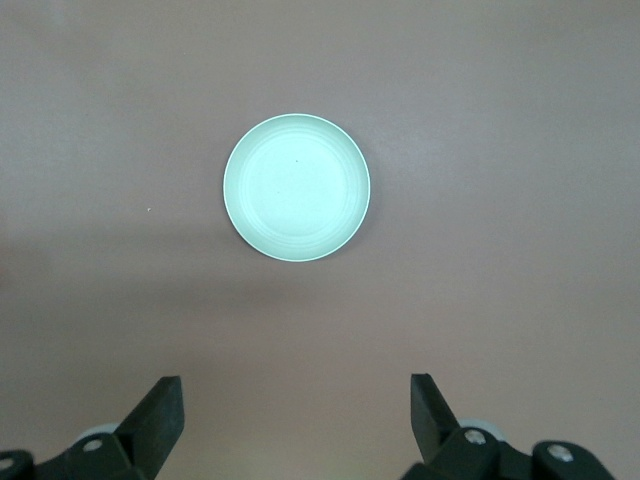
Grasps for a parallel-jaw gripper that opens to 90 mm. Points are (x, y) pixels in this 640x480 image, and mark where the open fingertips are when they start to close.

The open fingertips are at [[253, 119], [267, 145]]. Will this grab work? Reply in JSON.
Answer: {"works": true}

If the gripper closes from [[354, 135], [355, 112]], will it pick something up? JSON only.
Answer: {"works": false, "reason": "misses"}

